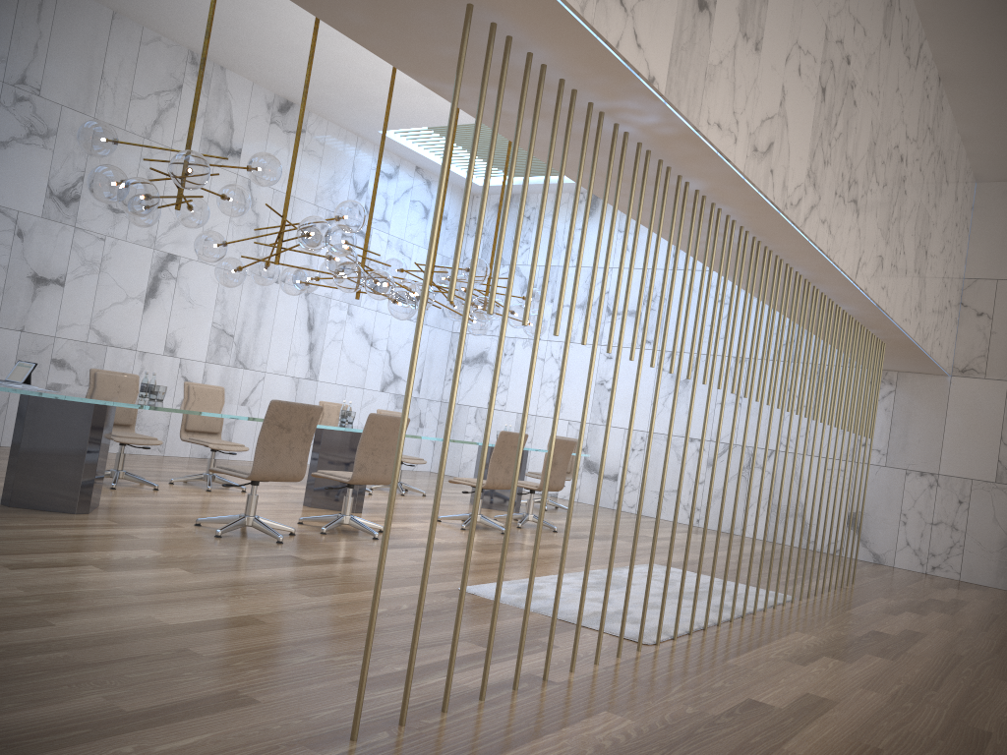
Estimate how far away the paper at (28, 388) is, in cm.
552.9
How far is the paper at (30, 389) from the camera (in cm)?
552.9
